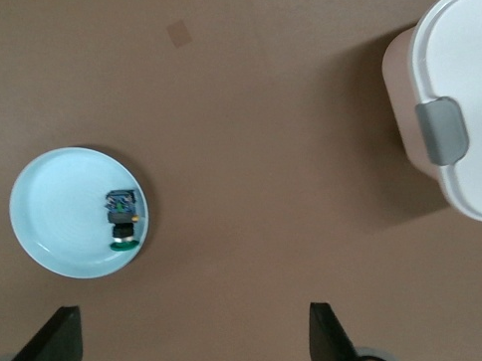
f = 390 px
How far forward is the pale blue plate at 60,221, measured from the fingertips along where the gripper points (m)? Tell me briefly.
Answer:
Around 0.365 m to go.
Compute the lateral displacement of the tiny black-and-teal component at 123,219 from the center of the fingertips. (Unit: m) Tell me briefly.
Answer:
Best guess: 0.119 m left.
quick check: the pale blue plate at 60,221 left or right of the tool tip
Tell me briefly.
Answer:
Easy: left.
How far ahead along the tool axis is the tiny black-and-teal component at 123,219 from the TCP (m)? Tell me briefly.
Answer:
Around 0.339 m forward.
